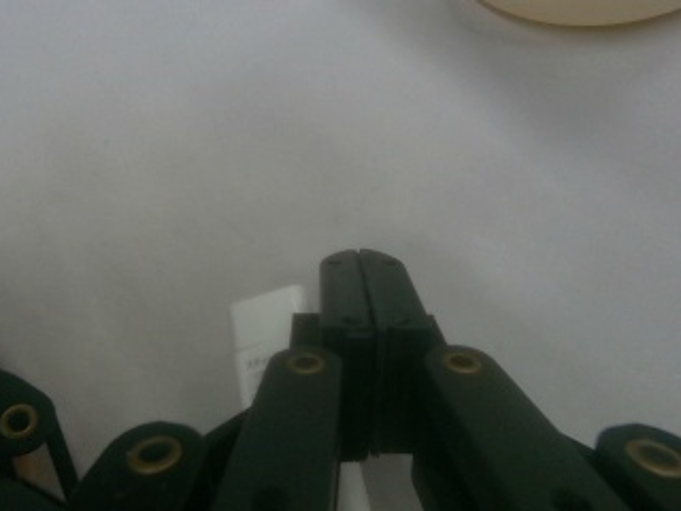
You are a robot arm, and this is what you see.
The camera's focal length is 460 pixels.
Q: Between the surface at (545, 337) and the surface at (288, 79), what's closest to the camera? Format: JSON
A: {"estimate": "surface at (545, 337)"}
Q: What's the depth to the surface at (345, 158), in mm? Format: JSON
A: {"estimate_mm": 147}
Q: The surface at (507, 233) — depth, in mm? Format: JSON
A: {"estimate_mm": 130}
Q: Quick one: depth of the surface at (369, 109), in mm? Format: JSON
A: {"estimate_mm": 153}
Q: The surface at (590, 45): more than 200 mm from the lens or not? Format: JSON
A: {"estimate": false}
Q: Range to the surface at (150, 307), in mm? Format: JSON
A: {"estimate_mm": 138}
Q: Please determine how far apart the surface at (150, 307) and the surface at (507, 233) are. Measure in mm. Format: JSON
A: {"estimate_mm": 106}
